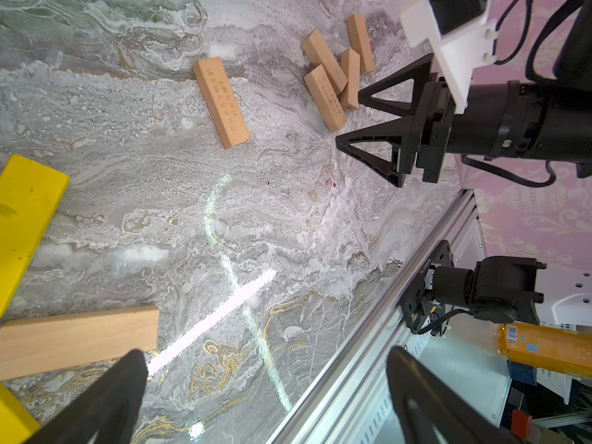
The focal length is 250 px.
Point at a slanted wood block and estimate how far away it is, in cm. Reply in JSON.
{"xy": [76, 337], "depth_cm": 16.6}
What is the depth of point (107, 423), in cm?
7.5
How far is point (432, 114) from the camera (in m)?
0.212
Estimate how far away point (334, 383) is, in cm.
32.4
